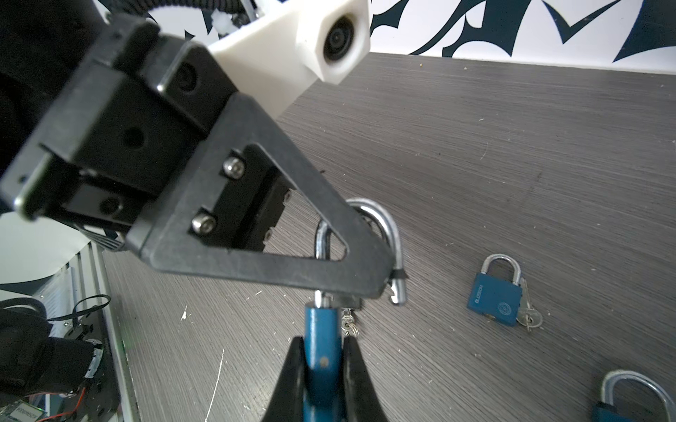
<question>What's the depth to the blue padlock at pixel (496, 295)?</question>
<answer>I'd say 22.0 centimetres.</answer>
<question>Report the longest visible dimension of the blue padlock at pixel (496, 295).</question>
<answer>Probably 6.2 centimetres.</answer>
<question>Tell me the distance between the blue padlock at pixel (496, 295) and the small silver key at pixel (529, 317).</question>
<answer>Best guess: 3.0 centimetres.</answer>
